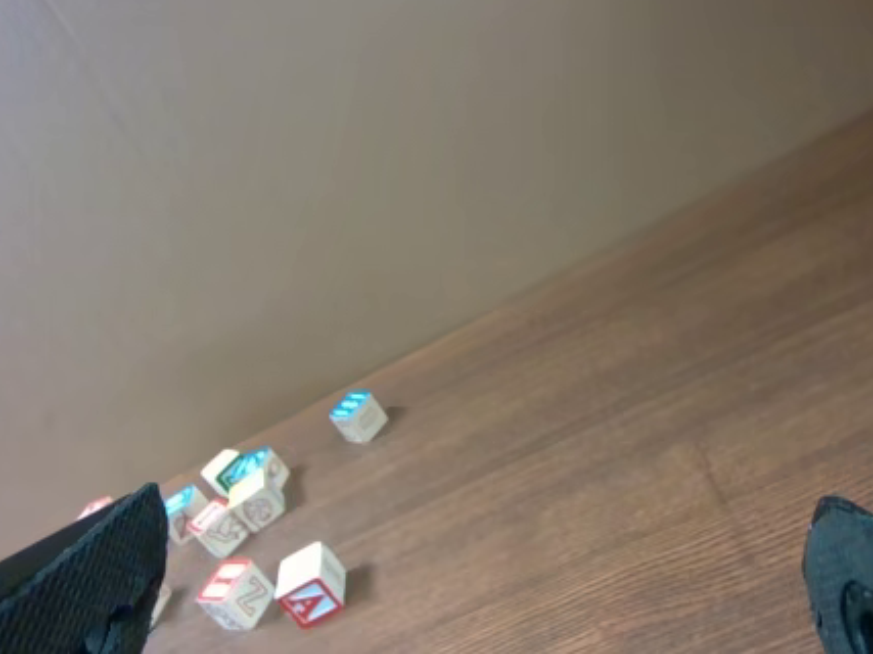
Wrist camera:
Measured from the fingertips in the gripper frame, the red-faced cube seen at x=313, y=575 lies 100 millimetres left, 237 millimetres down and 202 millimetres forward.
